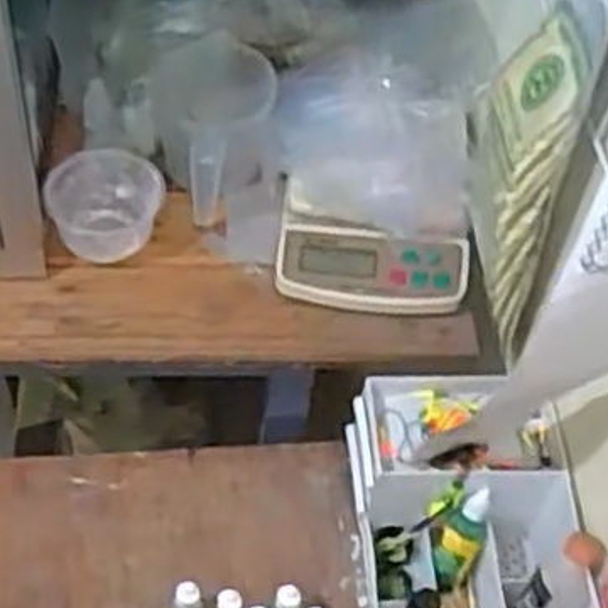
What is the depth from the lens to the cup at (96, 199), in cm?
93.0
